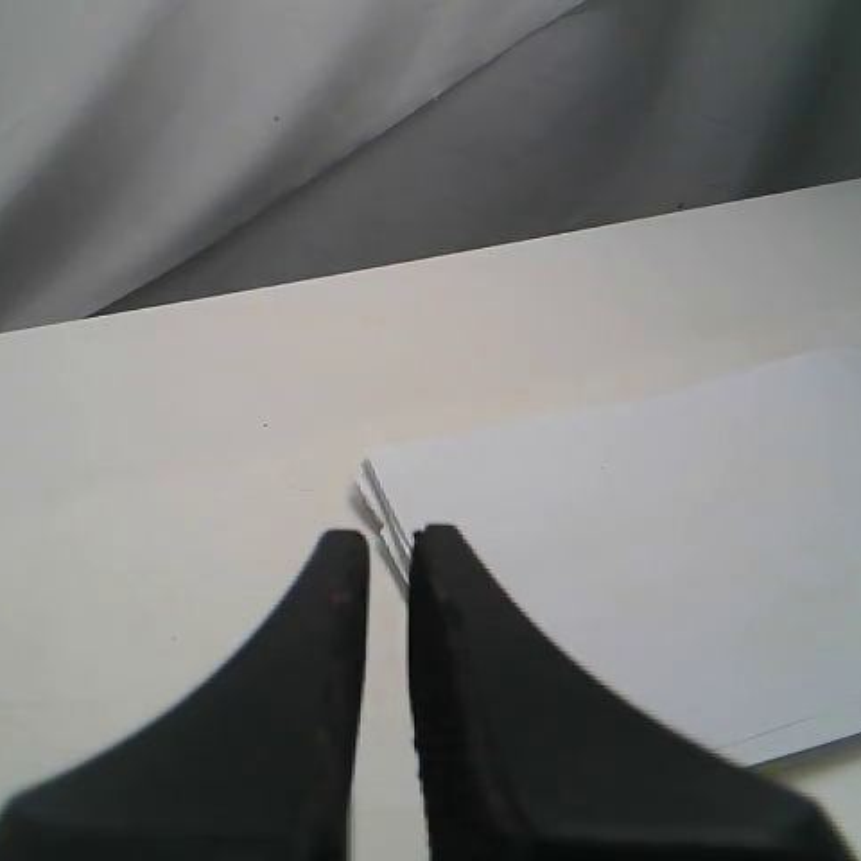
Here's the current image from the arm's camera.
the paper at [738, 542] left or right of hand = right
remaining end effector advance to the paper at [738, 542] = 25.6 centimetres
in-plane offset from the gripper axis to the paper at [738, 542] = 16.1 centimetres right / 13.6 centimetres down
